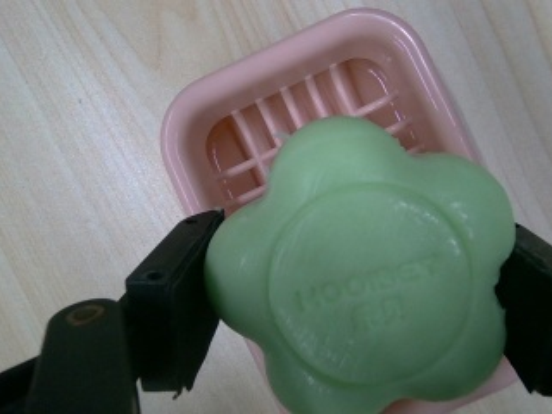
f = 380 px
Are the camera and the pink slatted soap dish near (306, 95) separated by more than 20 cm? (Y/N)
N.
In terms of distance from the camera, does the point at (266, 52) exceed the green flower-shaped soap near (361, 266)? (Y/N)
Y.
Please report the distance between the lens and the point at (173, 169). Roughly is fine. Reply in plain English.
Seen from the camera, the point at (173, 169) lies at a depth of 11 cm.
The point at (76, 56): how much farther than the point at (92, 385)? Roughly is fine. Reply in plain English.
The camera's distance to the point at (76, 56) is greater than its distance to the point at (92, 385) by 10 cm.
What is the depth value of the point at (71, 266)? Roughly is fine. Reply in plain English.
The depth at the point at (71, 266) is 15 cm.
i need the depth for the point at (292, 64)
Roughly is fine. Reply in plain English.
The depth at the point at (292, 64) is 11 cm.
